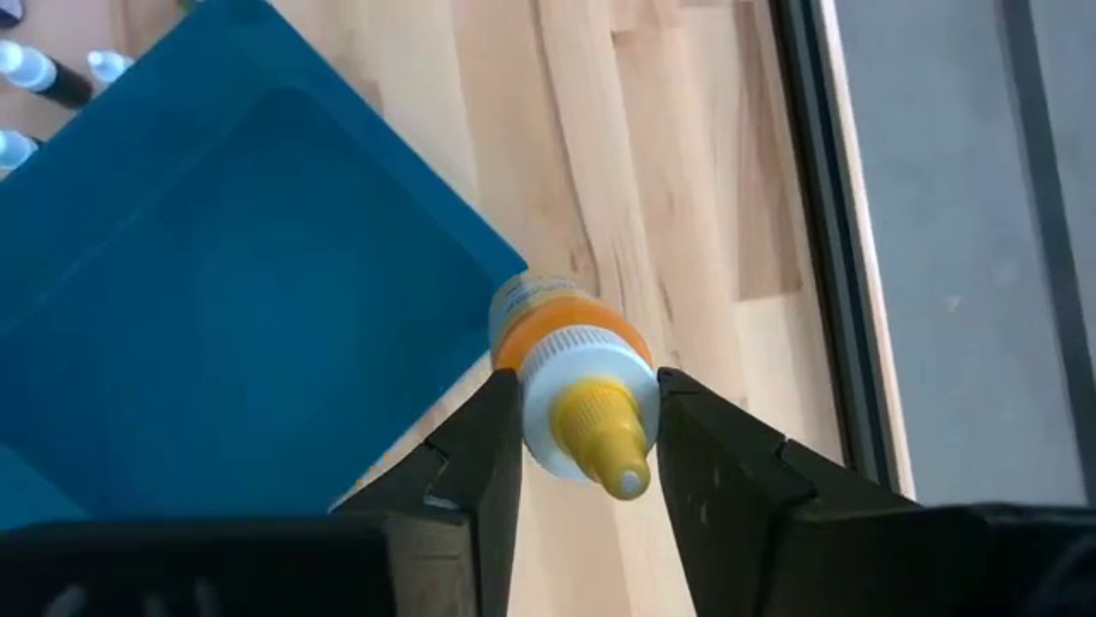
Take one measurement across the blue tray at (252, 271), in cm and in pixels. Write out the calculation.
Physical size ~ 19.5 cm
Edges: (40, 152), (359, 473)
Size in the image = sqrt((359 - 40)**2 + (473 - 152)**2) = 453 px
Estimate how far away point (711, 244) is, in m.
0.32
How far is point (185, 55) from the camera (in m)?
0.24
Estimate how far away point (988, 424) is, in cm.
125.1
